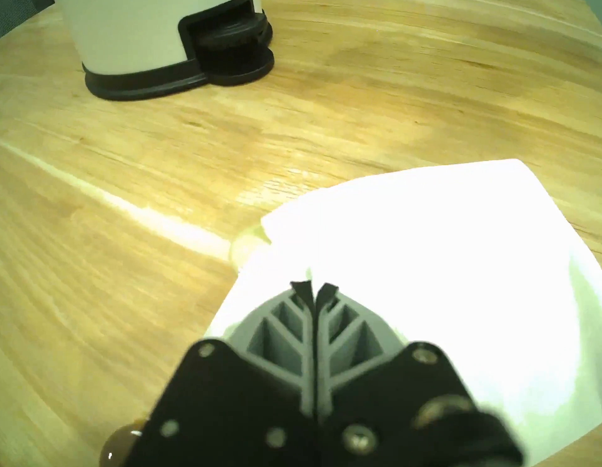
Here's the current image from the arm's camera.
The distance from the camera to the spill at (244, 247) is 0.14 m.
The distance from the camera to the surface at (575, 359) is 0.10 m.
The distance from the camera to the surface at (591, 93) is 0.19 m.
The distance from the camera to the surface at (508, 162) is 0.15 m.
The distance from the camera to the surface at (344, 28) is 0.27 m.
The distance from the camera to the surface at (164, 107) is 0.21 m.
